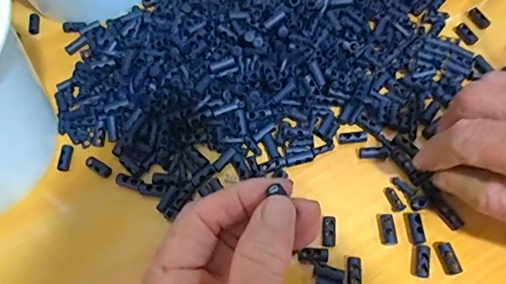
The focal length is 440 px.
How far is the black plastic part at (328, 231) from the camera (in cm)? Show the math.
Edges: (328, 216), (328, 247)
Real span ~ 1.9 cm
Apparent span = 247 - 216 = 31 px
Depth = focal length * real span / apparent span = 440 * 1.9 / 31 = 27.0 cm
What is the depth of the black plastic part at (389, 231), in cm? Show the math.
Edges: (384, 214), (389, 245)
Real span ~ 2.0 cm
Apparent span = sqrt((389 - 384)**2 + (245 - 214)**2) = 31 px
Depth = focal length * real span / apparent span = 440 * 2.0 / 31 = 28.4 cm
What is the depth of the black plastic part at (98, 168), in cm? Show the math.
Edges: (86, 159), (110, 175)
Real span ~ 2.0 cm
Apparent span = sqrt((110 - 86)**2 + (175 - 159)**2) = 29 px
Depth = focal length * real span / apparent span = 440 * 2.0 / 29 = 30.3 cm
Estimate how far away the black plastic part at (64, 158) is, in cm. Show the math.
Edges: (68, 145), (62, 171)
Real span ~ 1.9 cm
Apparent span = sqrt((68 - 62)**2 + (171 - 145)**2) = 27 px
Depth = focal length * real span / apparent span = 440 * 1.9 / 27 = 31.0 cm
